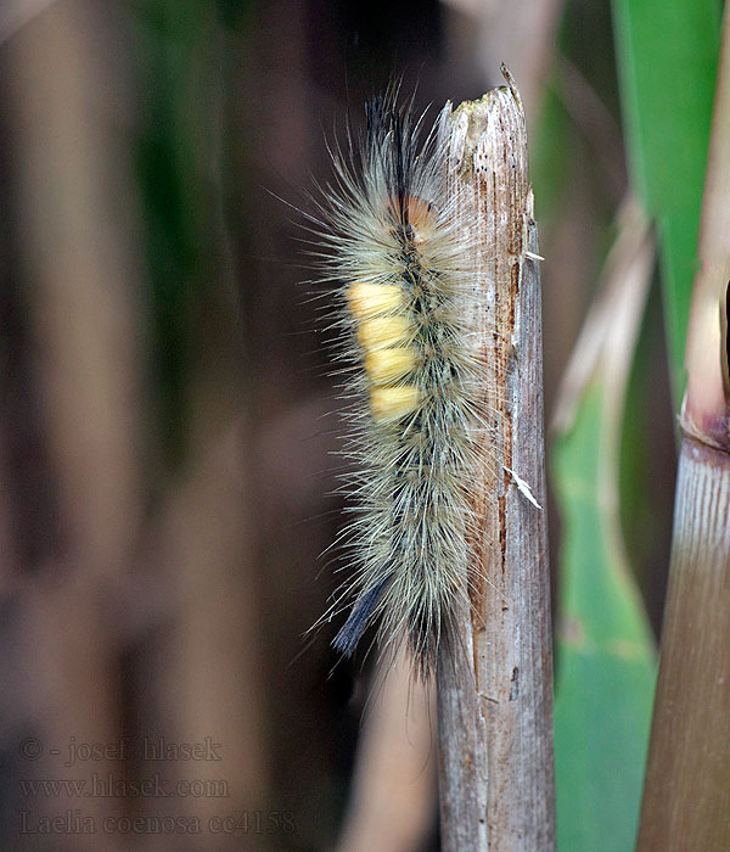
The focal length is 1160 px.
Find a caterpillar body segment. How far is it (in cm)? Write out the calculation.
Pixel: (403, 384)
Edge pixels: (388, 96), (422, 676)
Apparent size = √((422 - 388)² + (676 - 96)²) = 581 px
Actual size ≈ 3.7 cm
Depth = focal length × actual size / apparent size = 1160 × 3.7 / 581 = 7.4 cm
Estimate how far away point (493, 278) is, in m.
0.064
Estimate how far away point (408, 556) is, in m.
0.075
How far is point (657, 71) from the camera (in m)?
0.080
